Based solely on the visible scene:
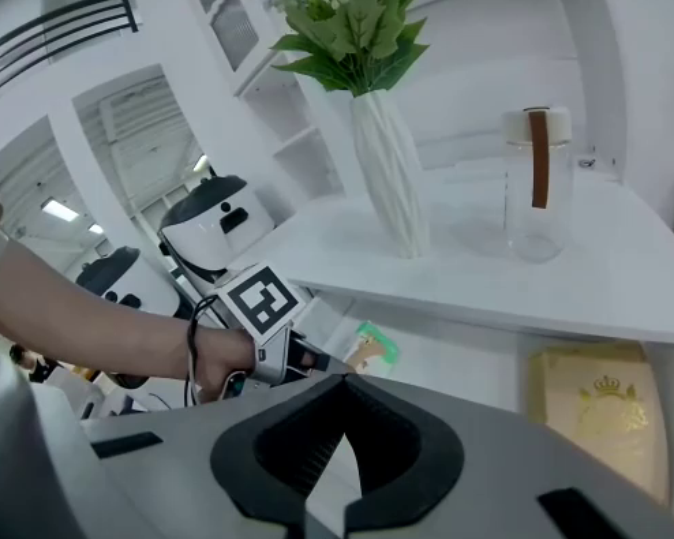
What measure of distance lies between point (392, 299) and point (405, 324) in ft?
0.440

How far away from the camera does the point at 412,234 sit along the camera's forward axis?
25.0 centimetres

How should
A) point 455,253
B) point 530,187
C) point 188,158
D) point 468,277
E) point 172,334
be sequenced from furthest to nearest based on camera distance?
point 188,158, point 455,253, point 468,277, point 172,334, point 530,187

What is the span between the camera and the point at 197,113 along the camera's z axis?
1.129m

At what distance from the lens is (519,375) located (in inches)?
7.51

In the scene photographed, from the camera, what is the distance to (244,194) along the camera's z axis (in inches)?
40.77

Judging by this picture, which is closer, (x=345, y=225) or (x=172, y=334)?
(x=172, y=334)

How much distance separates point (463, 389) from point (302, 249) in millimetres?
404

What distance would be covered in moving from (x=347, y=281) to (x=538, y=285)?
0.233m

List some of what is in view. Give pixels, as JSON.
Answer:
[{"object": "gold crown crest", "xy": [601, 419]}]

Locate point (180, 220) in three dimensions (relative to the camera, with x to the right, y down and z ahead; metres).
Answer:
(-0.759, -0.237, 0.863)

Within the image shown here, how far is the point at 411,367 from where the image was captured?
27.8 centimetres

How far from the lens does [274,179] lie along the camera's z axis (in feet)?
3.695

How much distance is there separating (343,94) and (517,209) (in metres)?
0.661

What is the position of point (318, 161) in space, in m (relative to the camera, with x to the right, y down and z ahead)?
(-0.086, -0.479, 0.856)

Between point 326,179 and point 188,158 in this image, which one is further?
point 188,158

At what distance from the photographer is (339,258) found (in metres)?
0.360

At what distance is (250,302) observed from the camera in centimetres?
18.2
